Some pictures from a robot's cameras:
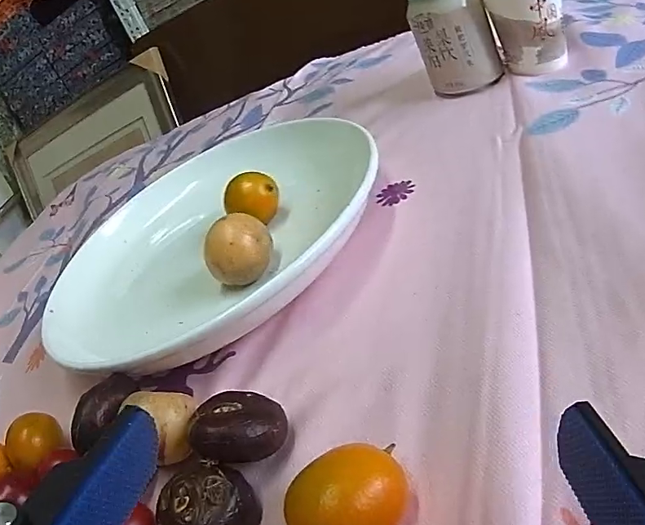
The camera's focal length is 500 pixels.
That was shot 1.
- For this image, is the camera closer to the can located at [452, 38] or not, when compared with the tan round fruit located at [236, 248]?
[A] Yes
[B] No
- B
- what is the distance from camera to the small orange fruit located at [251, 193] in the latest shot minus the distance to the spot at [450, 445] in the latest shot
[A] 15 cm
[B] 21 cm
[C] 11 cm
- A
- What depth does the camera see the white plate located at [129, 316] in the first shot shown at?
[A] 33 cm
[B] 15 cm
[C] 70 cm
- A
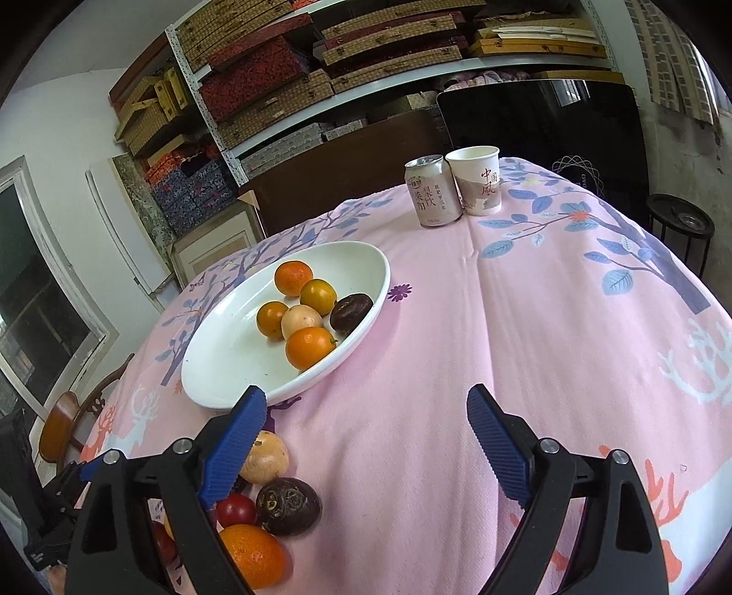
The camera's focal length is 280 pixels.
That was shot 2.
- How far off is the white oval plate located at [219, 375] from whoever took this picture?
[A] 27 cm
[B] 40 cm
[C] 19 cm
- A
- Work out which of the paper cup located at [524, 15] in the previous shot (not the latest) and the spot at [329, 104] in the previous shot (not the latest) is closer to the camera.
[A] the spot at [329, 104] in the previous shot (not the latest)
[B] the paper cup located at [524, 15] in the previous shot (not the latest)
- B
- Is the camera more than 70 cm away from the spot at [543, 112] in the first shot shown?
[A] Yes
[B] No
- B
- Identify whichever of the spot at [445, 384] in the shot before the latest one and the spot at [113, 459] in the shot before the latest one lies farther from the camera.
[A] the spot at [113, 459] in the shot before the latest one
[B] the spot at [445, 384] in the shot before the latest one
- B
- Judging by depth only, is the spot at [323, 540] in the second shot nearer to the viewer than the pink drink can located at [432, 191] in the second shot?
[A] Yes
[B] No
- A
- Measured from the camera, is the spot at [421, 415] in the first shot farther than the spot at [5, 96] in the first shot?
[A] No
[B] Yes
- A
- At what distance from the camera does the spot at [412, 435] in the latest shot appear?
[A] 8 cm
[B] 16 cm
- B
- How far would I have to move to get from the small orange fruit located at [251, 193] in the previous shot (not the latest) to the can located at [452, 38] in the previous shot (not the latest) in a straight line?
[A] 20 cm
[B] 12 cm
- A
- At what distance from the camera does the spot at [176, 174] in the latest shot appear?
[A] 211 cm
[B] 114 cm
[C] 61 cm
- B
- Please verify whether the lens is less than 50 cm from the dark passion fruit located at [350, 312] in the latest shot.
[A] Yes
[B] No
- A
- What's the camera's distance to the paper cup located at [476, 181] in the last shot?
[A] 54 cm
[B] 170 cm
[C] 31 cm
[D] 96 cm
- C
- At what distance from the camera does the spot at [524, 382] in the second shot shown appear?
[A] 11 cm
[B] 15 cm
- B
